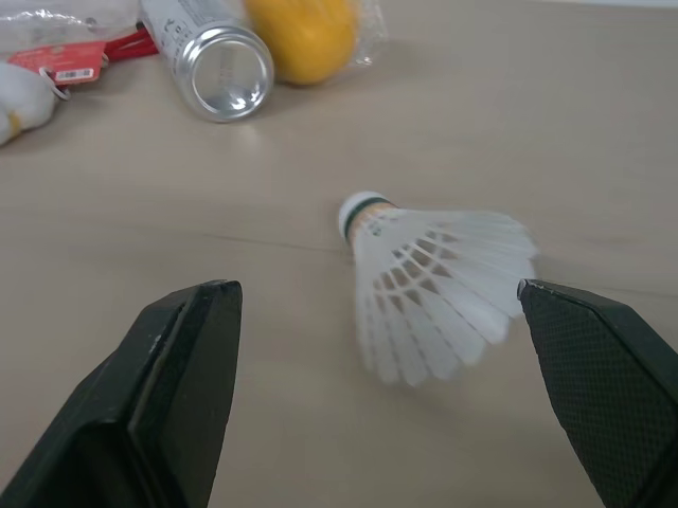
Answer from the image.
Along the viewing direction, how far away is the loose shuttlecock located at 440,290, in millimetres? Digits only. 153
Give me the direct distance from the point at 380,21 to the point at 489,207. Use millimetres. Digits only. 156
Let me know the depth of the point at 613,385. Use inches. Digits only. 2.6
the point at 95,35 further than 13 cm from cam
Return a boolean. True
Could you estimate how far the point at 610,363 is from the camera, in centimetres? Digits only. 6.7
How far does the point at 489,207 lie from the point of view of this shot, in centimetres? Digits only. 18.8
